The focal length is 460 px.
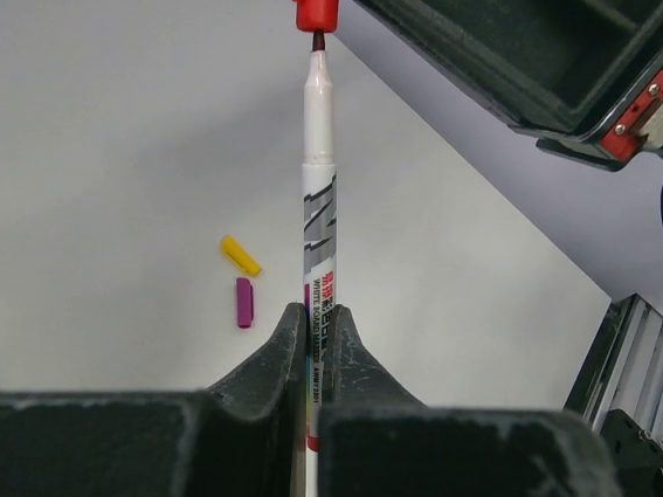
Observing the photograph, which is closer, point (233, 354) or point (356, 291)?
point (233, 354)

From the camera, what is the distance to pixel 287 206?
45.1 cm

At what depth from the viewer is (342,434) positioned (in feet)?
0.106

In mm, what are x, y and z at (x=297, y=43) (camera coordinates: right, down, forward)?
(-43, -262, 594)

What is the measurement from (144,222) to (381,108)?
1.119 ft

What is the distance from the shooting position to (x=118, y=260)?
0.360m

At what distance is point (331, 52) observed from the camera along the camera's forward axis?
0.614m

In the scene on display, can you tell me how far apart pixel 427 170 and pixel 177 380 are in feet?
1.242

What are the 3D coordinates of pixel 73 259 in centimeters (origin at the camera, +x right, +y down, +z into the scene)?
(-19.5, 0.8, 34.7)

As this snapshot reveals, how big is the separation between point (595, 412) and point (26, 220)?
55.2 centimetres

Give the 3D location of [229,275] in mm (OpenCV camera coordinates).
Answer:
(-86, 23, 389)

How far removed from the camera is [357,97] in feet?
1.910

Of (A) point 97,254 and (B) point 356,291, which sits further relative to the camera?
(B) point 356,291

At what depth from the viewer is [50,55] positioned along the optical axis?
1.444ft

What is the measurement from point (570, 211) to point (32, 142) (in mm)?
598

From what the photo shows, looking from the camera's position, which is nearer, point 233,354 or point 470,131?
point 233,354

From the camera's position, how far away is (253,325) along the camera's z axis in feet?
1.223

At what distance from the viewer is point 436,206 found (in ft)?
1.752

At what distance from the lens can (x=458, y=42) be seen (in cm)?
10.8

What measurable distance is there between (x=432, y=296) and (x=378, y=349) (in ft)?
0.300

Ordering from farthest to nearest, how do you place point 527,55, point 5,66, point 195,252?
point 5,66 > point 195,252 > point 527,55

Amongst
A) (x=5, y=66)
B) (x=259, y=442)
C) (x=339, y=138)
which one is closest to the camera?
(x=259, y=442)

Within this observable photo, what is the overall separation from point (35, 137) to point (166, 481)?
0.444 meters
